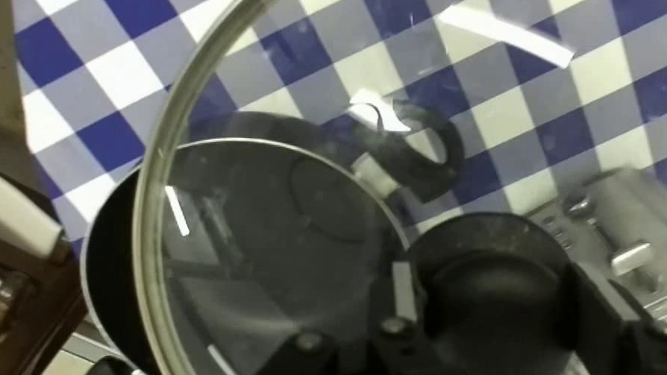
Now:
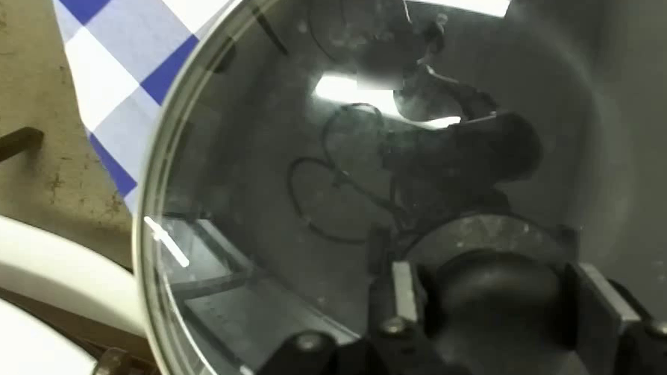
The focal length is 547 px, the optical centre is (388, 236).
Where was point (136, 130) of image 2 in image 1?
[71, 157]
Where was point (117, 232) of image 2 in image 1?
[15, 138]
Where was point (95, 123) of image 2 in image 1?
[40, 146]
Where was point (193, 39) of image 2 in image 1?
[122, 112]
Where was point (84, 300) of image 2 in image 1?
out of view
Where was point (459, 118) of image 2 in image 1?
hidden
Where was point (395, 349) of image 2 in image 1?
on the gripper
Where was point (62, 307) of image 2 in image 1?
out of view
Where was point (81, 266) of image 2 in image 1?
out of view
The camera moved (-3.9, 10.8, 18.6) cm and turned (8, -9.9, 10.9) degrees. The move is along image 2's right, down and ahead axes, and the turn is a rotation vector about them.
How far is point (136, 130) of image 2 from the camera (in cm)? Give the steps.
In image 1: (71, 157)
Lens distortion: small
Without the rotation = (71, 157) rotated by (-8, 9.9, -10.9) degrees = (186, 284)
Shift in y = 284 - 130 = 154 px
Pixels from centre = 284 - 236 = 48 px
Depth = (focal length * move down - pixels from centre * move ahead) / shift = (547 * 10.8 - 48 * 18.6) / 154 = (5907.6 - 892.8) / 154 = 5014.8 / 154 = 32.6 cm
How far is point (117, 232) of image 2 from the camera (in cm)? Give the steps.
In image 1: (15, 138)
Lens distortion: small
Without the rotation = (15, 138) rotated by (-8, 9.9, -10.9) degrees = (138, 277)
Shift in y = 277 - 232 = 45 px
Pixels from centre = 277 - 236 = 41 px
Depth = (focal length * move down - pixels from centre * move ahead) / shift = (547 * 10.8 - 41 * 18.6) / 45 = (5907.6 - 762.6) / 45 = 5145 / 45 = 114.3 cm
